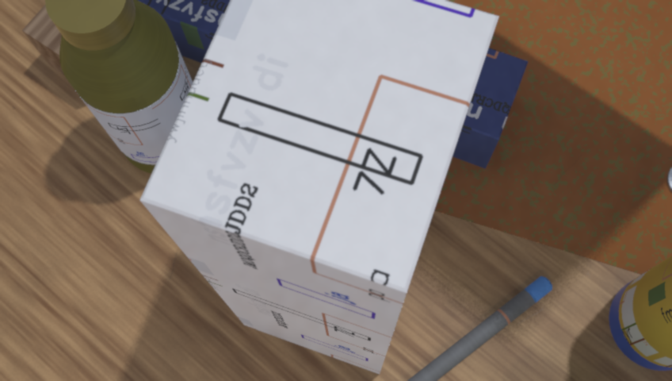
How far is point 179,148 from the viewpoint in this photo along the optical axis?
199 millimetres

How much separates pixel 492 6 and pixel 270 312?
225 mm

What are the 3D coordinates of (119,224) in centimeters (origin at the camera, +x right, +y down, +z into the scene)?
(-10.9, 1.7, 40.3)

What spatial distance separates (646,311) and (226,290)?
175 mm

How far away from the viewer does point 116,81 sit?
1.042ft

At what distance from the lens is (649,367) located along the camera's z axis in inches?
14.67

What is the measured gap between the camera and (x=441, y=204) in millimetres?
402

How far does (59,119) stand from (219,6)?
10.7cm

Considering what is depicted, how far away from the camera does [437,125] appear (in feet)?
0.654

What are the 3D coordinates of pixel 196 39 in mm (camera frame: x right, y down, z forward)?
(-70, -76, 402)

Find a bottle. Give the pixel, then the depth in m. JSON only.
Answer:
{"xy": [124, 71], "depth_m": 0.315}

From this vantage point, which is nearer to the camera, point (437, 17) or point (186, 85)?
point (437, 17)

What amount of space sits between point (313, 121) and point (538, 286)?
0.216 metres

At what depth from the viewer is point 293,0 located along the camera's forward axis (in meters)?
0.211

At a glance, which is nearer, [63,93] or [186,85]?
[186,85]

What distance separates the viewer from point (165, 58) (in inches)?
12.89

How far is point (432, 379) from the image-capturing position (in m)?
0.369

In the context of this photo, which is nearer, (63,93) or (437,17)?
(437,17)
